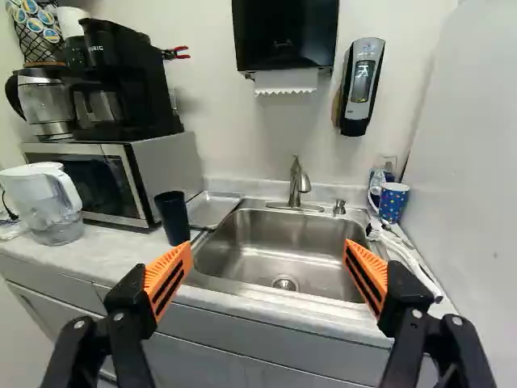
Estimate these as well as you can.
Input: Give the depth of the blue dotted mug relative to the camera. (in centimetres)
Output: About 69.9 centimeters from the camera.
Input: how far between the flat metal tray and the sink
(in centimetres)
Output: That's roughly 33.9 centimeters.
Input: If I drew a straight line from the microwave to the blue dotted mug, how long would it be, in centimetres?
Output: roughly 85.4 centimeters
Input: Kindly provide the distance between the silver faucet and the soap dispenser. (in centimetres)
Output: 40.0 centimeters or so.
